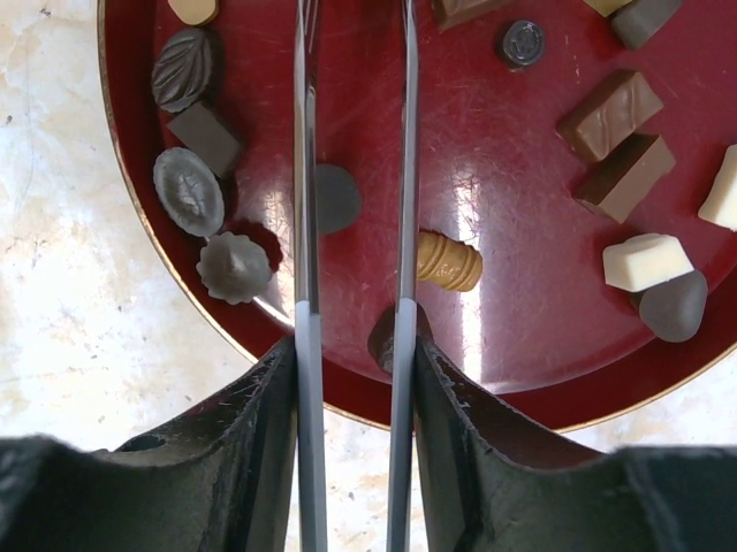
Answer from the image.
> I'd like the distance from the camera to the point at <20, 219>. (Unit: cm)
21.9 cm
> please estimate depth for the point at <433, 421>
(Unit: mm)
85 mm
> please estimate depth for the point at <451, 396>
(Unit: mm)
97 mm
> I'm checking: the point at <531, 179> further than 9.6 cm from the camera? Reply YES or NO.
YES
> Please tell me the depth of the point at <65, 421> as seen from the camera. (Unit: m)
0.245 m
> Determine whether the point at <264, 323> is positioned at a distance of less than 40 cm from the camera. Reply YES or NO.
YES
